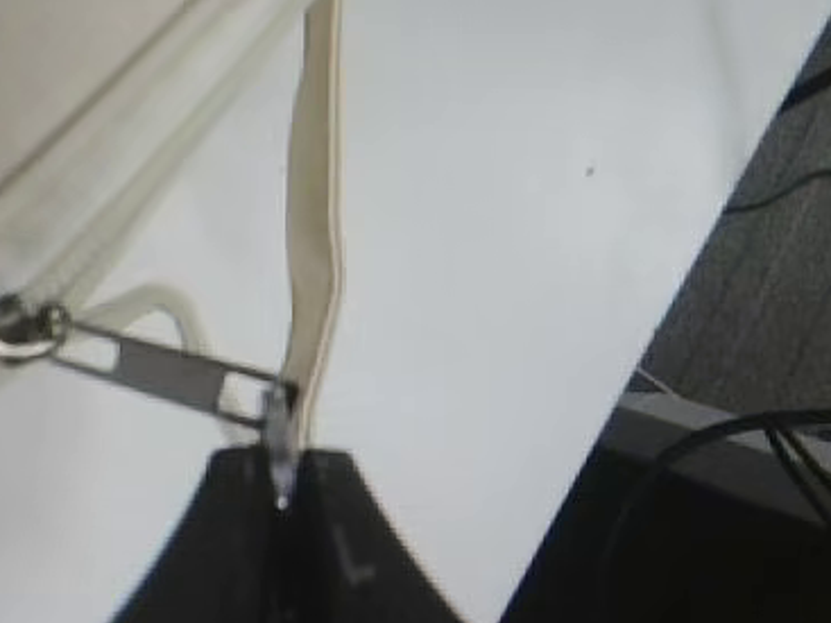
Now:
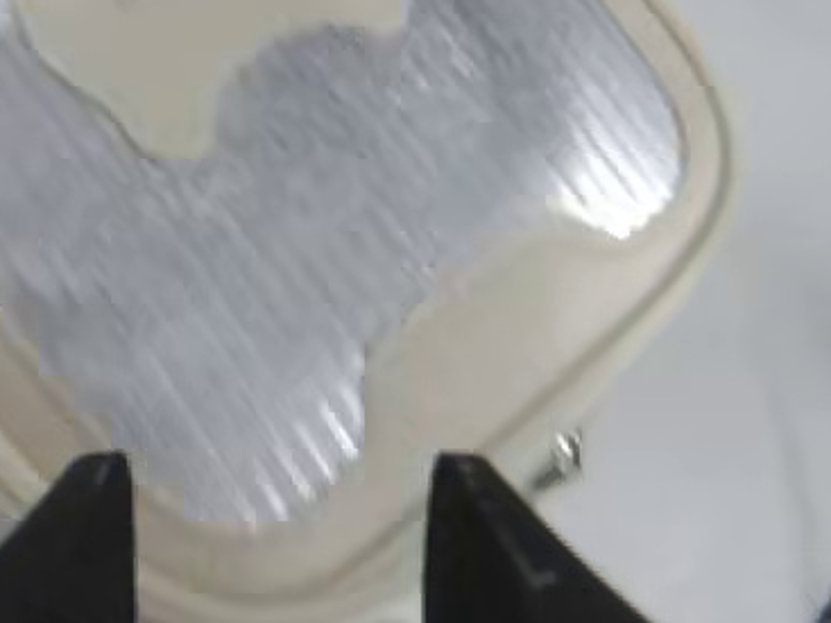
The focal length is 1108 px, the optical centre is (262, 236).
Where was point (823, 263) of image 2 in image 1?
out of view
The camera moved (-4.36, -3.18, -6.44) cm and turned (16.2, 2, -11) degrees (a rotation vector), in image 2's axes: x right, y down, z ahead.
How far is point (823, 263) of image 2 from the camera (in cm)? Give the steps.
In image 1: out of view, so can't triangulate
Depth by eye ≈ 37.3 cm
